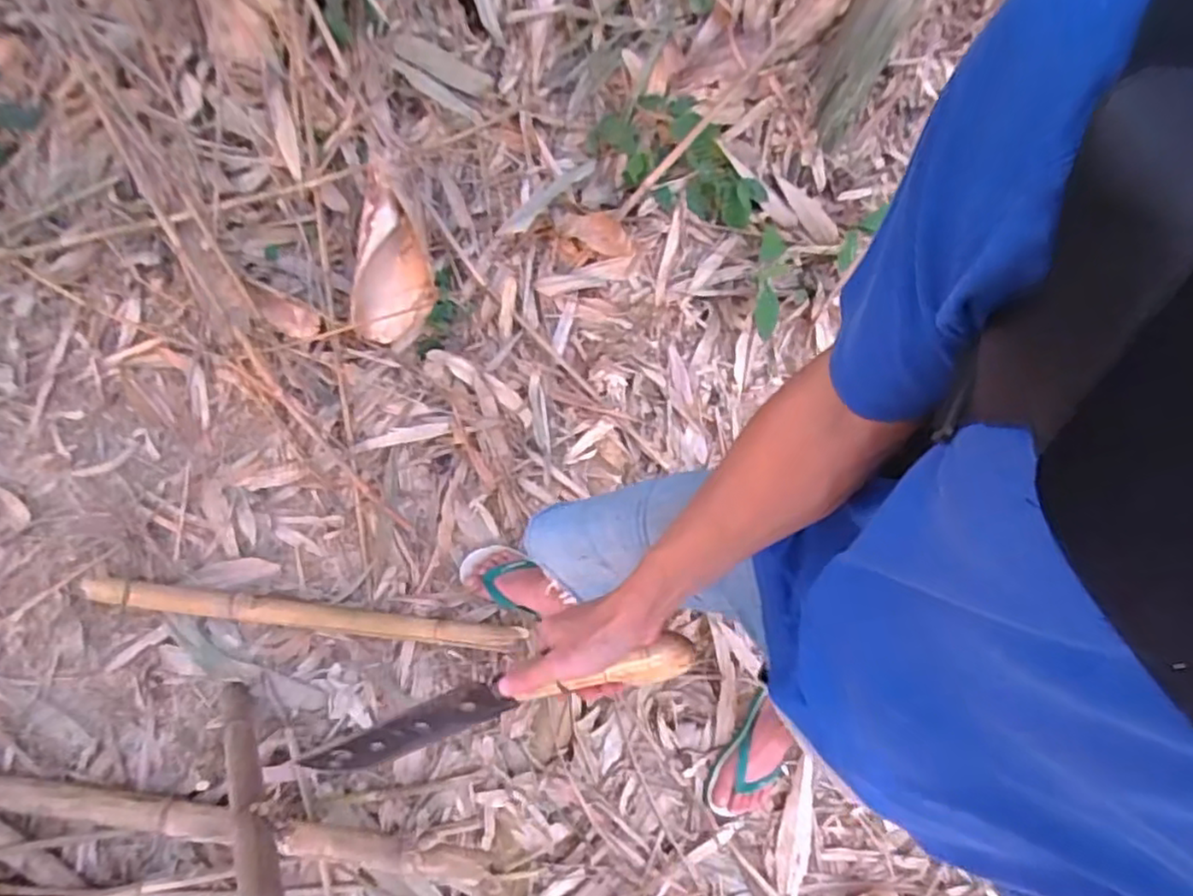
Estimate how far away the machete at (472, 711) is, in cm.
62.1
